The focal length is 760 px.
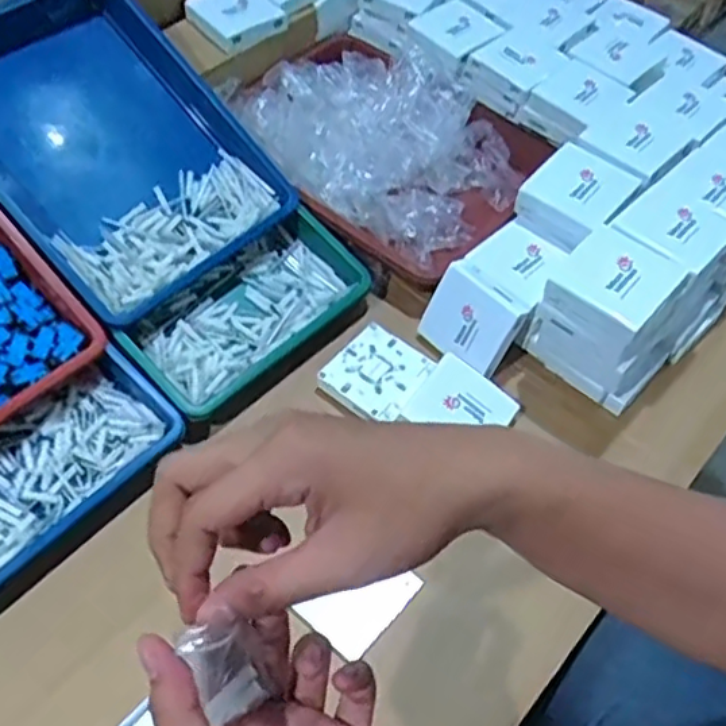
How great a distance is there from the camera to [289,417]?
32.9cm

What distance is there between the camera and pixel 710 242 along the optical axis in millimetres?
654

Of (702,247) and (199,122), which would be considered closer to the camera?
(702,247)

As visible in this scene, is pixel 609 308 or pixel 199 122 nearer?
pixel 609 308

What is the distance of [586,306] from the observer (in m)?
0.619

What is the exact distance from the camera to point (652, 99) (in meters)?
0.791

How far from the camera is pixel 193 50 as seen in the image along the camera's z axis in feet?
2.787

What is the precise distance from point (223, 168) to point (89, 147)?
13.0cm

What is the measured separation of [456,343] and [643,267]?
184 millimetres

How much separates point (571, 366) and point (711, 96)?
34.2cm

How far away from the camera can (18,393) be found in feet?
2.080

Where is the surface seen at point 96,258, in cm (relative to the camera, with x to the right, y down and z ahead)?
(-24.6, -9.7, 69.7)

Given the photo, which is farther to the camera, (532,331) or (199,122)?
(199,122)

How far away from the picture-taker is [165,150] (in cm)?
76.1

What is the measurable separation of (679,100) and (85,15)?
0.612 m

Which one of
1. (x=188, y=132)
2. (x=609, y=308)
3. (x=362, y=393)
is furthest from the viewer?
(x=188, y=132)

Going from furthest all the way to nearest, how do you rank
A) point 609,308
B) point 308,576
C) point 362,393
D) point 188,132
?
point 188,132 > point 362,393 > point 609,308 > point 308,576

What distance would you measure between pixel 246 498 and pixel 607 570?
173 mm

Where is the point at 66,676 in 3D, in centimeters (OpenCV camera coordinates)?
(-22.4, 23.7, 57.0)

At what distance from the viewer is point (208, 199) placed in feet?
2.482

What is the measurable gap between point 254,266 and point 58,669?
0.399 metres

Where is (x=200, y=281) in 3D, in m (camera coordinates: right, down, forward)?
(-0.158, -0.079, 0.735)

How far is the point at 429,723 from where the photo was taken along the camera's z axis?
1.854 feet
